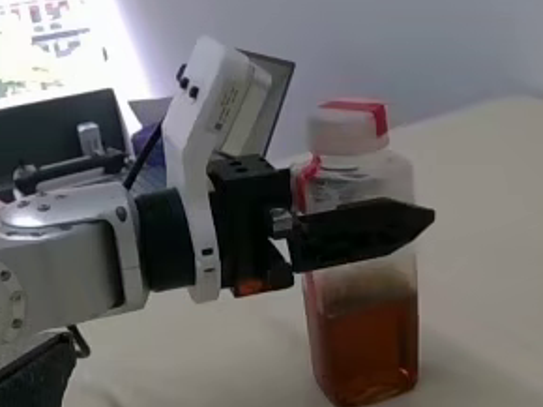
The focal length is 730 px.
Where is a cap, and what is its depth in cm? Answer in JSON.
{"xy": [345, 126], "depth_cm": 35.1}
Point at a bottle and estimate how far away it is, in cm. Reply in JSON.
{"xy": [362, 304], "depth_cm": 38.0}
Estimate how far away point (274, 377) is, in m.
0.43
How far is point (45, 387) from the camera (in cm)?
9.2
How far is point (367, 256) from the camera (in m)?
0.35
